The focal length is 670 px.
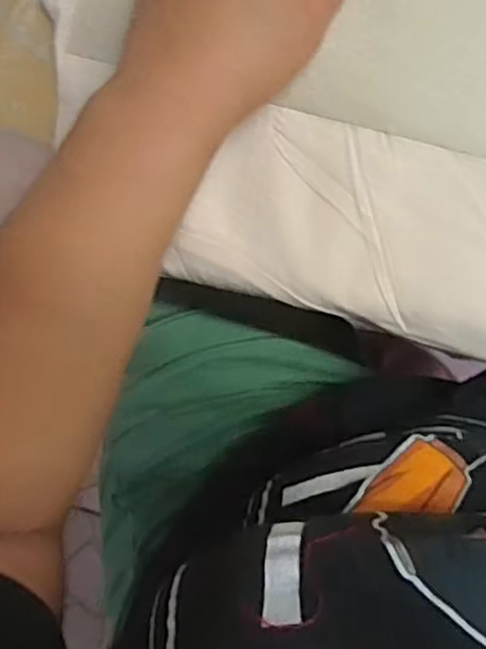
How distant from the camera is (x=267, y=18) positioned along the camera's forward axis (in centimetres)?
24.1

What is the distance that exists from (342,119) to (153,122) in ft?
0.30

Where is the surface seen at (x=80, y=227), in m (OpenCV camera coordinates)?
(-0.057, -0.036, 0.241)

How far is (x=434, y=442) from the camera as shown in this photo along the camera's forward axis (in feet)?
1.02

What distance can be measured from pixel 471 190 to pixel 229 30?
124 millimetres

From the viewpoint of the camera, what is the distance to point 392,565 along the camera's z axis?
21.7 cm

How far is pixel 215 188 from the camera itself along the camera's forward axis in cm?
29.7

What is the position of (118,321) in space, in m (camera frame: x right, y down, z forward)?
(-0.047, -0.004, 0.268)

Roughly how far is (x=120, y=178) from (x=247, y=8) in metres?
0.08

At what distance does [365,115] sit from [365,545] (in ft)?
0.56

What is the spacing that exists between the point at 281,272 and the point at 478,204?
9.3 cm

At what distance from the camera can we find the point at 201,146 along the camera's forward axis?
25.1cm

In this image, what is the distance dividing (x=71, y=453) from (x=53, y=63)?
0.558 ft

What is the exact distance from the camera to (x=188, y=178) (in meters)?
0.26

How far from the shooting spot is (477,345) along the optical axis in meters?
0.29

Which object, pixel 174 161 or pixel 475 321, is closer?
pixel 174 161

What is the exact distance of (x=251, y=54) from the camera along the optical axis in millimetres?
241

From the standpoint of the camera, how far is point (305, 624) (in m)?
0.20

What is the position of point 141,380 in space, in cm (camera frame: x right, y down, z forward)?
(-6.3, 3.1, 45.0)
